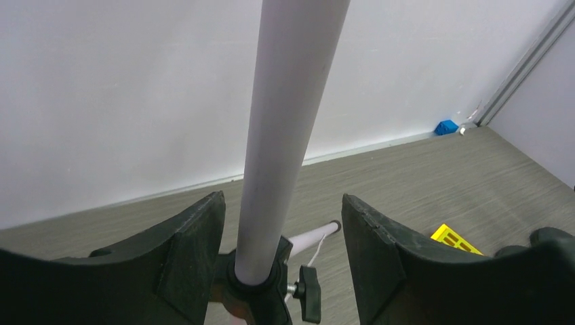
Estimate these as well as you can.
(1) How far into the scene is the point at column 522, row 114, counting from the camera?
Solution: Around 30 in.
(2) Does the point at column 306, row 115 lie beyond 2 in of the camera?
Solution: yes
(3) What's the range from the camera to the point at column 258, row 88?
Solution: About 3 in from the camera.
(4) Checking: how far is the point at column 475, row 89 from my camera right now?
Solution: I'd estimate 29 in.
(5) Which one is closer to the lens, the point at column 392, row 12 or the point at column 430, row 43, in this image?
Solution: The point at column 392, row 12, I think.
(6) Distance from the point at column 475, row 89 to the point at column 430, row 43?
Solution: It's about 11 in.
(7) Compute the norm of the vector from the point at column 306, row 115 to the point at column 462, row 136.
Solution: They're about 32 in apart.
